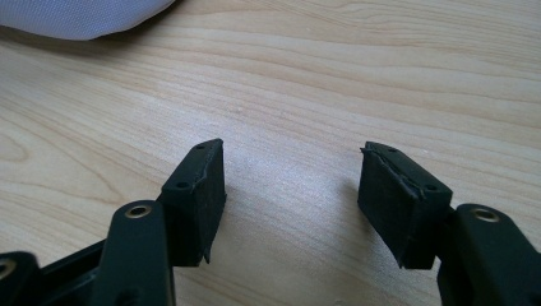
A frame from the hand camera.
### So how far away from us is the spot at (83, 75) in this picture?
about 13.6 centimetres

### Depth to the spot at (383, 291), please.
about 9.1 centimetres

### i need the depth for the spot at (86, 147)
about 11.7 centimetres

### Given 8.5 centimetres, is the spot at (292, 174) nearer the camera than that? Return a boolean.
false

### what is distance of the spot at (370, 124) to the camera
about 12.4 centimetres

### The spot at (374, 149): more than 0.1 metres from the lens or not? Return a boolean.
false

